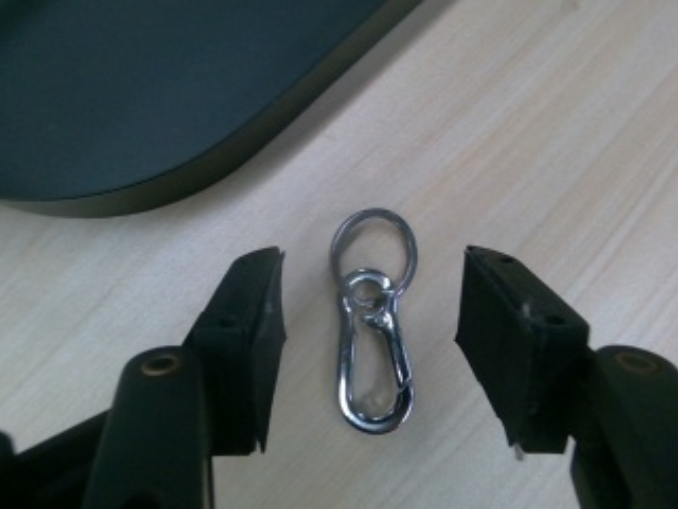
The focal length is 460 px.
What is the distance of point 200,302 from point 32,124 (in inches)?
2.97

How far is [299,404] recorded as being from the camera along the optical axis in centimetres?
14.2

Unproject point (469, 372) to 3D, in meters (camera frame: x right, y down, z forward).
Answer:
(0.042, 0.038, 0.149)

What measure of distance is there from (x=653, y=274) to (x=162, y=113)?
0.173 metres

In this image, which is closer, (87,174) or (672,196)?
(87,174)

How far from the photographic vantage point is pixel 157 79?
0.475ft

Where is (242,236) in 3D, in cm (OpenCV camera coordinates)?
(-3.0, -0.6, 14.4)

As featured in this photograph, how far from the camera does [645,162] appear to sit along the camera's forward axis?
0.536ft

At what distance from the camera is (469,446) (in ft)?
0.482

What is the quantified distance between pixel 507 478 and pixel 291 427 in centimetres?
7.1

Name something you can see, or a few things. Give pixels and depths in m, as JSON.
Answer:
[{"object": "snap clip", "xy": [371, 321], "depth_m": 0.144}]

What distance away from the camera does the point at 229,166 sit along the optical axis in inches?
5.43

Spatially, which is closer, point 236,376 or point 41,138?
point 236,376

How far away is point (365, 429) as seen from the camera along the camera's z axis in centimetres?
14.0

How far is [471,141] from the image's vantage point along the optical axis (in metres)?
0.156

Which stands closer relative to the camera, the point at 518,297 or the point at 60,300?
the point at 518,297

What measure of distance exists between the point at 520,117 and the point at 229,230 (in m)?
0.105

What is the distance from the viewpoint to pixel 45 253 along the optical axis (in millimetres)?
135
